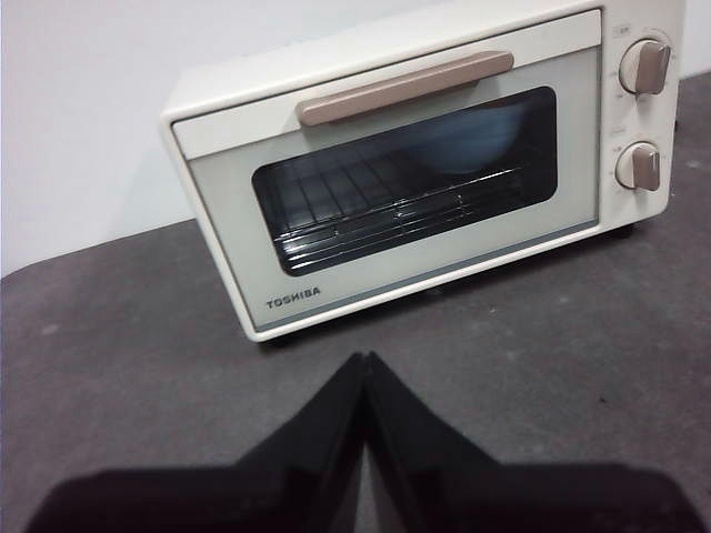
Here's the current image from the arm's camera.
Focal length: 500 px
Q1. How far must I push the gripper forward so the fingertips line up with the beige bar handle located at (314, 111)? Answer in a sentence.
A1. Counting only the direction the gripper points, the beige bar handle located at (314, 111) is ahead of the jaw tips by 0.213 m.

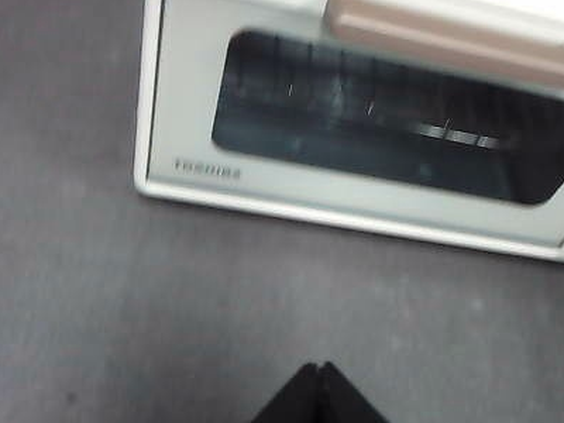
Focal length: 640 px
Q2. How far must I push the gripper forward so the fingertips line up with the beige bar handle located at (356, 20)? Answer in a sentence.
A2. Counting only the direction the gripper points, the beige bar handle located at (356, 20) is ahead of the jaw tips by 0.200 m.

